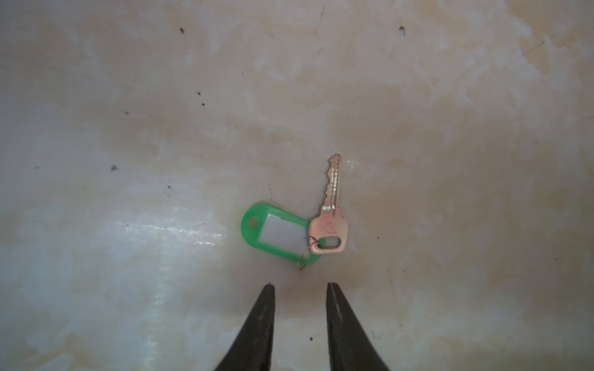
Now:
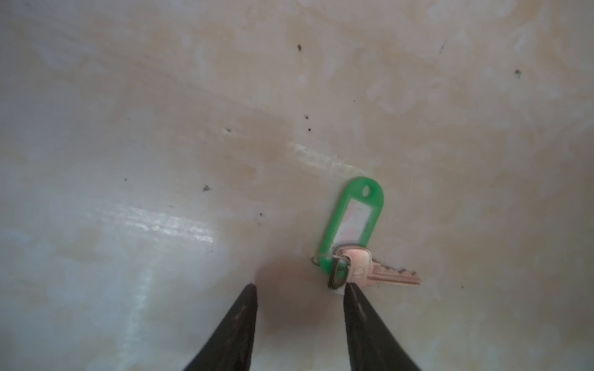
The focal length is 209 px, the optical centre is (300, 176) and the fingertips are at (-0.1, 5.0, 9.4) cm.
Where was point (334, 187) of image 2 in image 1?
[236, 155]
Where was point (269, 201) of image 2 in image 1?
[175, 174]
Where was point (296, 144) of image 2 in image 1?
[193, 119]
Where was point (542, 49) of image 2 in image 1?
[423, 3]
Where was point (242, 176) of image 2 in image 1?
[145, 154]
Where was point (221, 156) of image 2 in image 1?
[124, 138]
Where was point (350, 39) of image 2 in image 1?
[229, 17]
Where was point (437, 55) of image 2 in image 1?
[318, 21]
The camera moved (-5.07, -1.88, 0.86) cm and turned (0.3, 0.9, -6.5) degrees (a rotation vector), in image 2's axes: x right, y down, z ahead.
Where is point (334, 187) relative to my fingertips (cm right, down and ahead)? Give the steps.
In image 1: (236, 155)
Lens distortion: small
Corrected for the turn = (236, 155) rotated by (-0.3, -0.9, 6.5) degrees = (235, 149)
Disparity in x = 235 - 334 = -99 px
Pixels from centre = 235 - 300 = -65 px
Depth = (focal length * move right - pixels from centre * move ahead) / disparity = (209 * (-5.07) - (-65) * 0.86) / (-99) = (-1059.63 - (-55.9)) / (-99) = -1003.73 / (-99) = 10.1 cm
Right of the camera = (x - centre x) * depth / focal length = (334 - 300) * 10.1 / 209 = 1.6 cm
Down from the camera = (y - centre y) * depth / focal length = (187 - 176) * 10.1 / 209 = 0.5 cm
Offset = (right, down, depth) - fingertips = (1.6, 0.5, 10.1) - (-0.1, 5.0, 9.4) = (1.7, -4.5, 0.7) cm
Between the fingers? no
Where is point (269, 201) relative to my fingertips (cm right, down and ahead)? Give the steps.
In image 1: (175, 174)
Lens distortion: small
Corrected for the turn = (175, 174) rotated by (-0.3, -0.9, 6.5) degrees = (172, 161)
Disparity in x = 172 - 269 = -97 px
Pixels from centre = 172 - 300 = -128 px
Depth = (focal length * move right - pixels from centre * move ahead) / disparity = (209 * (-5.07) - (-128) * 0.86) / (-97) = (-1059.63 - (-110.08)) / (-97) = -949.55 / (-97) = 9.8 cm
Right of the camera = (x - centre x) * depth / focal length = (269 - 300) * 9.8 / 209 = -1.5 cm
Down from the camera = (y - centre y) * depth / focal length = (201 - 176) * 9.8 / 209 = 1.2 cm
Offset = (right, down, depth) - fingertips = (-1.5, 1.2, 9.8) - (-0.1, 5.0, 9.4) = (-1.4, -3.8, 0.4) cm
Between the fingers? no
